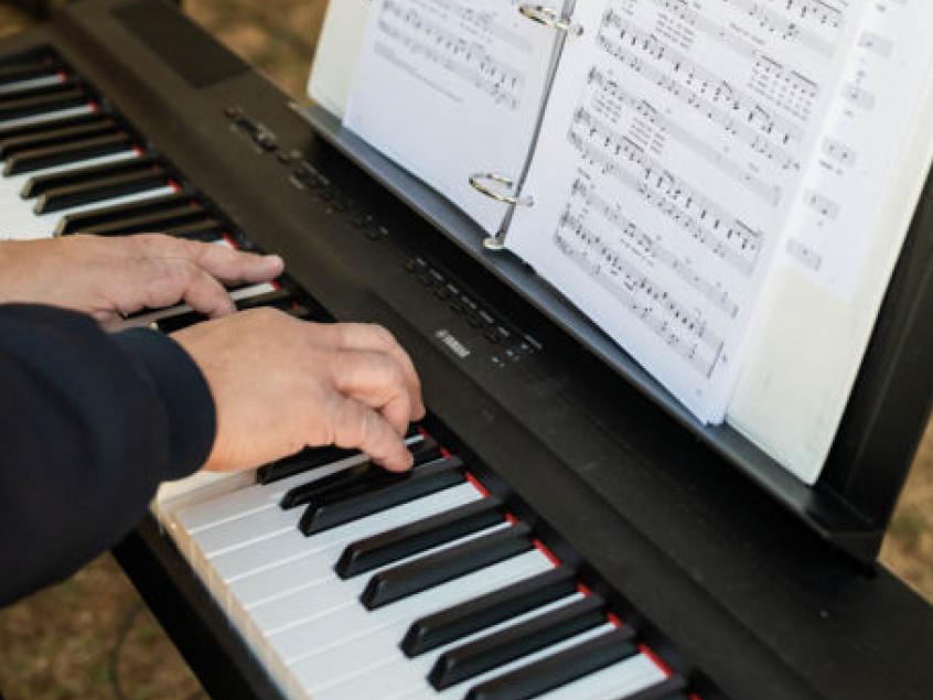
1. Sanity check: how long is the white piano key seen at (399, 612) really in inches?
5.3 inches
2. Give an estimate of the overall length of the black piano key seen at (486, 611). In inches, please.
3.4 inches
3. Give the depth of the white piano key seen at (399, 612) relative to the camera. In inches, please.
41.3 inches
